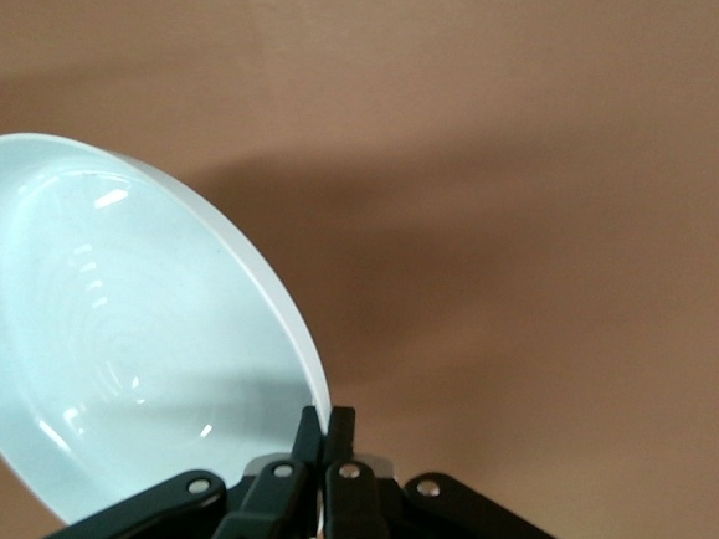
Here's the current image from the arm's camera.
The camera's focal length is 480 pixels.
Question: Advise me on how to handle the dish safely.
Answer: Keep a firm but gentle grip on the rim and move it slowly so it doesn't slip or knock against anything.

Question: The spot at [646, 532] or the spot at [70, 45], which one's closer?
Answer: When the spot at [70, 45] and the spot at [646, 532] are compared by distance to the camera, the closer is the spot at [70, 45].

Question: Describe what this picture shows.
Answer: A black gripper is pinching the rim of a glossy, pale bluish-white round dish in front of a plain brown surface.

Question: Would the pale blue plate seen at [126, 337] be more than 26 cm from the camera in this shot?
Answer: No

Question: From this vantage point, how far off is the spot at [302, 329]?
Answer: Along the camera's viewing axis, the spot at [302, 329] is 15.0 cm out.

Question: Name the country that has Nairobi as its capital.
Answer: Nairobi is the capital of Kenya.

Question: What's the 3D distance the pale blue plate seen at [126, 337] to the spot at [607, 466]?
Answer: From the pale blue plate seen at [126, 337] to the spot at [607, 466] it is 43.0 cm.

